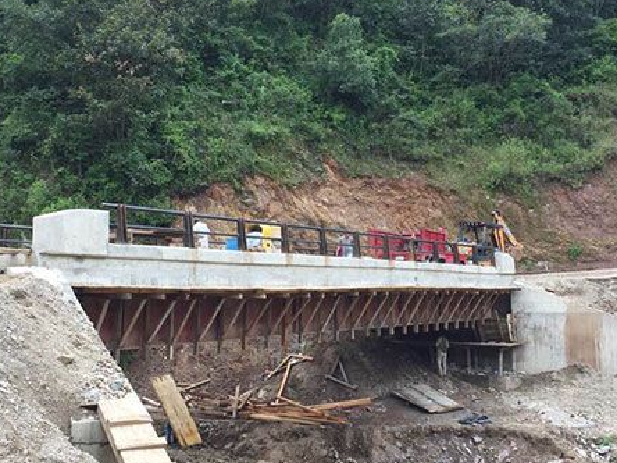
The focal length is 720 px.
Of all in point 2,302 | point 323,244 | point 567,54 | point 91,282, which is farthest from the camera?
point 567,54

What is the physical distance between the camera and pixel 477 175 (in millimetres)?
35711

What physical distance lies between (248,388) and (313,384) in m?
2.24

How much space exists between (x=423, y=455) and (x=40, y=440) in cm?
1457

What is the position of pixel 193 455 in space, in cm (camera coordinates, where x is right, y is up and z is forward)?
(-288, -562, 1789)

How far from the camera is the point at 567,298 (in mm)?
25868

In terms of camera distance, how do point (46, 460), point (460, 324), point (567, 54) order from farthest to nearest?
1. point (567, 54)
2. point (460, 324)
3. point (46, 460)

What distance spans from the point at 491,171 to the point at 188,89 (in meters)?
15.3

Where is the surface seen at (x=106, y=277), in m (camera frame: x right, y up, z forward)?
(-3.26, -0.74, 11.40)

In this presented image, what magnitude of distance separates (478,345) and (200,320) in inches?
572

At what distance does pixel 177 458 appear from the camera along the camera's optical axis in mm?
17293

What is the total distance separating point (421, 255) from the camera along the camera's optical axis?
22883 mm

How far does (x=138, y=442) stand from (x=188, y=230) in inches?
234

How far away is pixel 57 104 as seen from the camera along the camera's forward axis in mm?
27768

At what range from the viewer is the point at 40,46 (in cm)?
2761

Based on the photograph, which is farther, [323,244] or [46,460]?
[323,244]

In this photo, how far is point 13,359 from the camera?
8110 mm

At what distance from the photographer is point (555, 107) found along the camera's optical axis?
39.0 meters

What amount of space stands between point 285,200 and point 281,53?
10.5m

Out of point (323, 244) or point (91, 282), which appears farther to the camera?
point (323, 244)

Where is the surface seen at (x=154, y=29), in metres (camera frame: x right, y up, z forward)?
(-5.88, 7.72, 27.14)

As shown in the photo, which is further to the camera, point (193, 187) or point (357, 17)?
point (357, 17)

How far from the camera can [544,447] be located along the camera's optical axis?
1920 centimetres
